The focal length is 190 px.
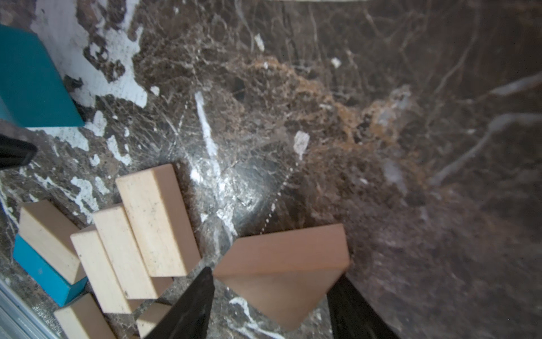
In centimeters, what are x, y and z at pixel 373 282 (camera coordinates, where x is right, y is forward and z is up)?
(5.2, 9.4, -5.2)

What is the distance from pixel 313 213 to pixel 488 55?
0.275ft

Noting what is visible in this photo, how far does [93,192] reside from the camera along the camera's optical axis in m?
0.136

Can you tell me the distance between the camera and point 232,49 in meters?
0.088

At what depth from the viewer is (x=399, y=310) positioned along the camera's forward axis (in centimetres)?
9.3

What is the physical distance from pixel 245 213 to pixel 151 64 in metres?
0.090

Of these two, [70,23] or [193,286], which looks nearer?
[193,286]

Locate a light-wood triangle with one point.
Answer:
(281, 263)

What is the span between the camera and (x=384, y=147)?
80 millimetres

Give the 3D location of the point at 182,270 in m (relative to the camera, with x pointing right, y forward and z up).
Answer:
(-0.049, 0.108, -0.053)

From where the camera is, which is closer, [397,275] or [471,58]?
[471,58]

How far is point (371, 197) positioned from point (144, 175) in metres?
0.113

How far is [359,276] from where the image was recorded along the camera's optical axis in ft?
0.312

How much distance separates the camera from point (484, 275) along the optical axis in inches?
3.15

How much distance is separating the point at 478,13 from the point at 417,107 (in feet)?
0.102

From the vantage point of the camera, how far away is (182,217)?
0.111 meters

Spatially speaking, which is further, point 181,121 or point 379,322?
point 181,121

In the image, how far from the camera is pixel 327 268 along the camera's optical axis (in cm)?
6.6
